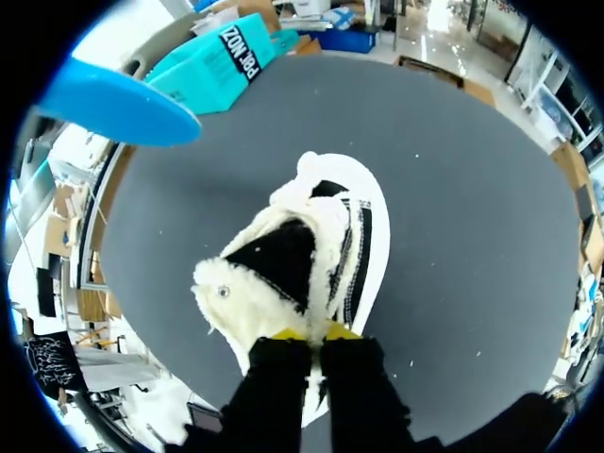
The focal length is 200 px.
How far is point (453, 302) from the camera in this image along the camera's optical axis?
6.77 inches

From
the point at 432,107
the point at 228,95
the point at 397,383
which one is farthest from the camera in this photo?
the point at 228,95

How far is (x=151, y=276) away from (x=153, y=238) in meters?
0.069

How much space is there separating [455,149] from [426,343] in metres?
0.253

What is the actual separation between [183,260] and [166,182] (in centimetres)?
17.1

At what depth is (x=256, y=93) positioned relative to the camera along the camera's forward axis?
287mm

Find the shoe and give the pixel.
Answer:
[282,260]

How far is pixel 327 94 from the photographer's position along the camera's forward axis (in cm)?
25.5

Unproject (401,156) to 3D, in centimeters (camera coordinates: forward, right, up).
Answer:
(21.4, 10.8, 10.6)

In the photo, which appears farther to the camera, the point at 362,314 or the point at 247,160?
the point at 247,160

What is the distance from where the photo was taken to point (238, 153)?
0.849 ft

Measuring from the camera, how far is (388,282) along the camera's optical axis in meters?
0.191

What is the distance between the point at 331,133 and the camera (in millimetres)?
236

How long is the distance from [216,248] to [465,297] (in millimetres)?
309

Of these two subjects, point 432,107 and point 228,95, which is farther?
point 228,95

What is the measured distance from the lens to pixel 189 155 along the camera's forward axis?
28.5cm

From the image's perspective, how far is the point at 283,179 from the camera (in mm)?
234

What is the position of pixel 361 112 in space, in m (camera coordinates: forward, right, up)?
(0.236, 0.068, 0.186)
